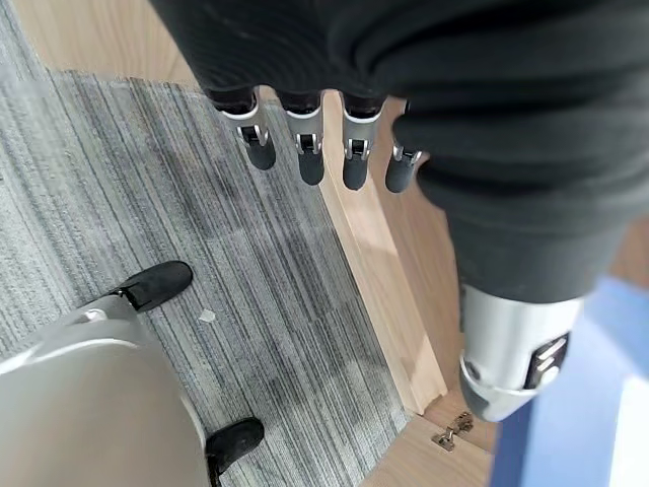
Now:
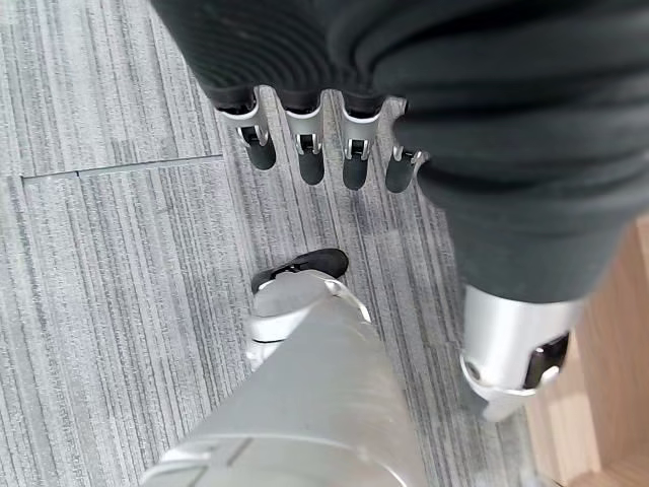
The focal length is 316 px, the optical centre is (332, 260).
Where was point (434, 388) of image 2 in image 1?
[304, 366]
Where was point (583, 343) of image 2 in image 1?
[419, 296]
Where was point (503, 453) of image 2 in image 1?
[374, 401]
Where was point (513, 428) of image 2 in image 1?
[379, 377]
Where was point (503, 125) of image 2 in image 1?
on the gripper
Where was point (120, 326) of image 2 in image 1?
out of view
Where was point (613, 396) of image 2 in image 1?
[448, 332]
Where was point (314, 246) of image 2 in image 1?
[147, 262]
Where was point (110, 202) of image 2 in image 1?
out of view
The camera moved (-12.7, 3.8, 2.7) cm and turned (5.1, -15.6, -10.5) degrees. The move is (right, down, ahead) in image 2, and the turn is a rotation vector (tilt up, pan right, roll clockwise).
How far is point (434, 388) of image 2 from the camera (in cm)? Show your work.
In image 1: (304, 366)
Lens distortion: small
Without the rotation = (304, 366) rotated by (-5.1, 15.6, 10.5) degrees = (368, 400)
Parallax in x = 368 - 434 = -66 px
Pixels from centre = 368 - 332 = 36 px
Depth = (focal length · move right - pixels from centre · move ahead) / parallax = (316 · (-12.7) - 36 · 2.7) / (-66) = (-4013.2 - 97.2) / (-66) = -4110.4 / (-66) = 62.3 cm
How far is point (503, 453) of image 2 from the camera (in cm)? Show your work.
In image 1: (374, 401)
Lens distortion: small
Without the rotation = (374, 401) rotated by (-5.1, 15.6, 10.5) degrees = (438, 462)
Parallax in x = 438 - 503 = -65 px
Pixels from centre = 438 - 332 = 106 px
Depth = (focal length · move right - pixels from centre · move ahead) / parallax = (316 · (-12.7) - 106 · 2.7) / (-65) = (-4013.2 - 286.2) / (-65) = -4299.4 / (-65) = 66.1 cm
